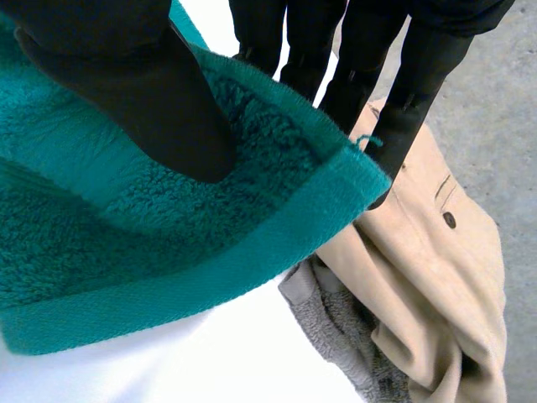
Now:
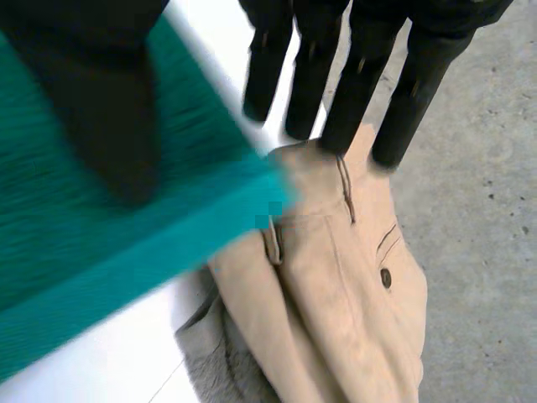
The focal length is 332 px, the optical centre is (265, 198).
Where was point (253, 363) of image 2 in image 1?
[346, 300]
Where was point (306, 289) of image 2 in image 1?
[375, 221]
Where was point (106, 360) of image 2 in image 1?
[234, 304]
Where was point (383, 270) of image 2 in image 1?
[445, 214]
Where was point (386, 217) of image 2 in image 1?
[438, 167]
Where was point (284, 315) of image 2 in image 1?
[362, 246]
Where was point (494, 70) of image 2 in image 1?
[524, 9]
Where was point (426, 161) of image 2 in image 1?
[474, 118]
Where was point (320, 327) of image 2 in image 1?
[394, 248]
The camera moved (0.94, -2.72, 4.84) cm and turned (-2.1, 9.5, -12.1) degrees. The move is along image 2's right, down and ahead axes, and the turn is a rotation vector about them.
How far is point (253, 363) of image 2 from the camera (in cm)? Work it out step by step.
In image 1: (346, 300)
Lens distortion: small
Without the rotation = (346, 300) rotated by (2.1, -9.5, 12.1) degrees = (268, 293)
Shift in y = 293 − 363 = -70 px
Pixels from centre = 293 − 198 = 95 px
Depth = (focal length × move down − pixels from centre × move ahead) / shift = (332 × (-2.72) − 95 × 4.84) / (-70) = (-903.04 − 459.8) / (-70) = -1362.84 / (-70) = 19.5 cm
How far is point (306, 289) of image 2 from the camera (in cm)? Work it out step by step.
In image 1: (375, 221)
Lens distortion: small
Without the rotation = (375, 221) rotated by (2.1, -9.5, 12.1) degrees = (311, 224)
Shift in y = 224 − 289 = -65 px
Pixels from centre = 224 − 198 = 26 px
Depth = (focal length × move down − pixels from centre × move ahead) / shift = (332 × (-2.72) − 26 × 4.84) / (-65) = (-903.04 − 125.84) / (-65) = -1028.88 / (-65) = 15.8 cm
